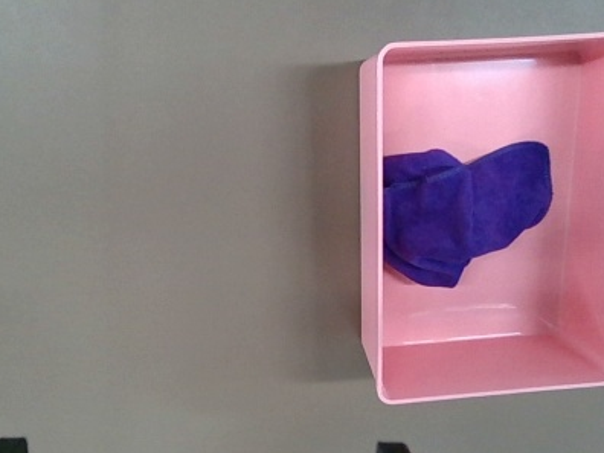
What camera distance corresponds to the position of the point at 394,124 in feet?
1.953

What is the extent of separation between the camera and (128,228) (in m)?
0.578

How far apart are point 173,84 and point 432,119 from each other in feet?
0.840

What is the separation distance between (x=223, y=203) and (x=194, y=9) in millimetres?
184

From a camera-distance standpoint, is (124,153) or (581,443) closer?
(124,153)

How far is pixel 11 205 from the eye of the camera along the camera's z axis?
556mm

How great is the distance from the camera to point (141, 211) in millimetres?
576

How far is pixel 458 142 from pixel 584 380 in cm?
25.8

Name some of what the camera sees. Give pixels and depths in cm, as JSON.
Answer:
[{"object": "cloth", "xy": [464, 209], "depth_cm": 56.8}]

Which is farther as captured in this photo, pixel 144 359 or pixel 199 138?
pixel 144 359

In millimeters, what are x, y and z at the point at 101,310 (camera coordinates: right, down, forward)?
(-208, 87, 594)

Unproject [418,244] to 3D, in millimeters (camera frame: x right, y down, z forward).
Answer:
(111, 18, 580)

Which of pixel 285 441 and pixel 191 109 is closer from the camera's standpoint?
pixel 191 109

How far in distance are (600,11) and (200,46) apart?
0.388 meters

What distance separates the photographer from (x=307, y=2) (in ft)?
1.827

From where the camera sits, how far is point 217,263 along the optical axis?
601 mm

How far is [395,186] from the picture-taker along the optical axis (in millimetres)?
585

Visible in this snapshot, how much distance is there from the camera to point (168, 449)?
25.30 inches
